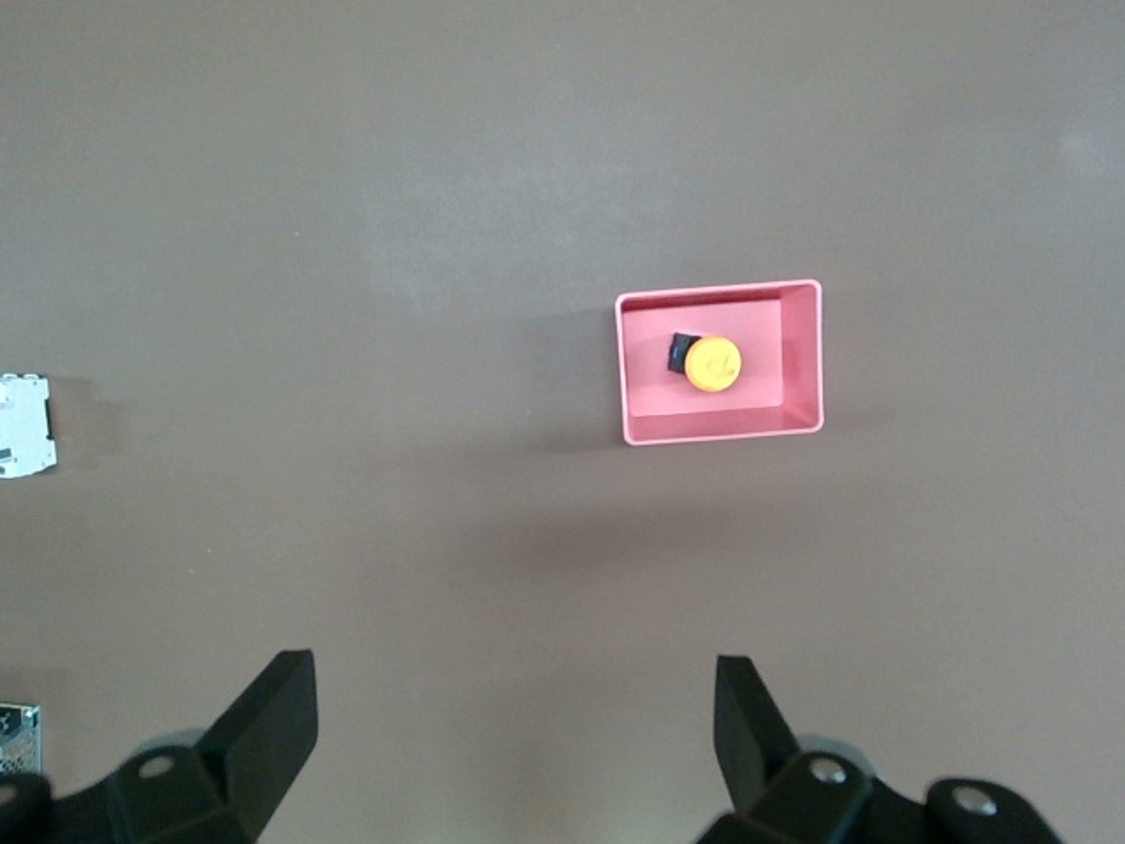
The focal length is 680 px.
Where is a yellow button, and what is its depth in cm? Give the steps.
Location: (712, 364)
Opposite edges: (713, 336), (713, 391)
Size in the image = 391 - 336 = 55 px
True size: about 3.8 cm
Distance from the camera = focal length * true size / size in the image = 680 * 3.8 / 55 = 47.0 cm
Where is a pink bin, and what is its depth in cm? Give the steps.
Location: (770, 320)
Opposite edges: (621, 370), (821, 355)
Size in the image = sqrt((821 - 621)^2 + (370 - 355)^2) = 201 px
True size: about 15.3 cm
Distance from the camera = focal length * true size / size in the image = 680 * 15.3 / 201 = 51.8 cm
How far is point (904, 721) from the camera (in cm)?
60.2
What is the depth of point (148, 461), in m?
0.57
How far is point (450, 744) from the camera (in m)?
0.61
